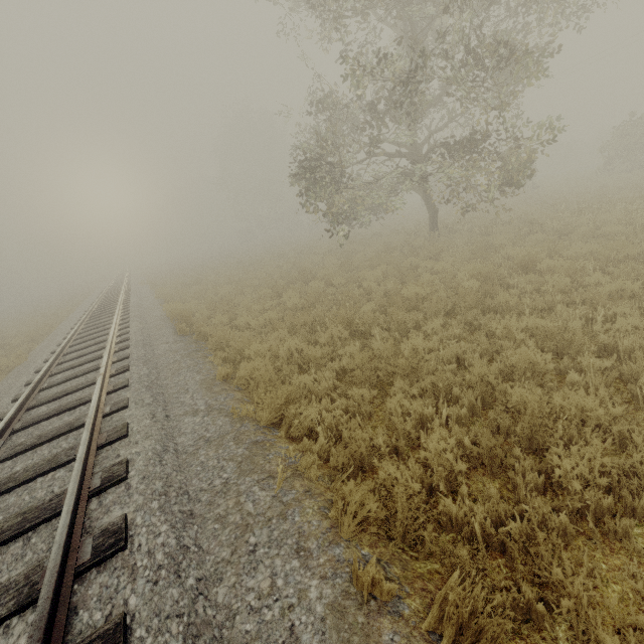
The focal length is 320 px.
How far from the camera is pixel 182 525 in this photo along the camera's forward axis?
316cm

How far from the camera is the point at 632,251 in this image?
7.41 meters

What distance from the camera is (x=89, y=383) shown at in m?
7.18

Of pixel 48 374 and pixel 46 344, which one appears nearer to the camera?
pixel 48 374

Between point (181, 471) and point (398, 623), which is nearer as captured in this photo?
point (398, 623)

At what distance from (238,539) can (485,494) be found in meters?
2.43

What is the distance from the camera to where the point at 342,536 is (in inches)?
113

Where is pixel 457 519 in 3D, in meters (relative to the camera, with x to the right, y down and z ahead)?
(1.27, 1.86, 3.03)

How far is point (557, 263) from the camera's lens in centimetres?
756

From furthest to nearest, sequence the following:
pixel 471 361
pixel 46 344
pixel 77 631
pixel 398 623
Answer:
pixel 46 344 > pixel 471 361 > pixel 77 631 > pixel 398 623

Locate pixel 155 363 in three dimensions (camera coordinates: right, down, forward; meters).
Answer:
(-4.11, 1.03, 7.95)

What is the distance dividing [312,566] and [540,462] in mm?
2698

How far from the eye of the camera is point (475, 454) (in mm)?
3404

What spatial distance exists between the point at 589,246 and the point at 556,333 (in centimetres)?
523

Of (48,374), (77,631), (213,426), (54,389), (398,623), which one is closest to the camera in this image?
(398,623)

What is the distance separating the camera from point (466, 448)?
12.1 feet

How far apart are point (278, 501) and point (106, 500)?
2.02m

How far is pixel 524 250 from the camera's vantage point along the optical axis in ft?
30.7

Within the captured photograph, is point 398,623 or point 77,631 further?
point 77,631

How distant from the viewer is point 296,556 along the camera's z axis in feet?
8.83

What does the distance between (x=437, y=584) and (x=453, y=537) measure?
52cm
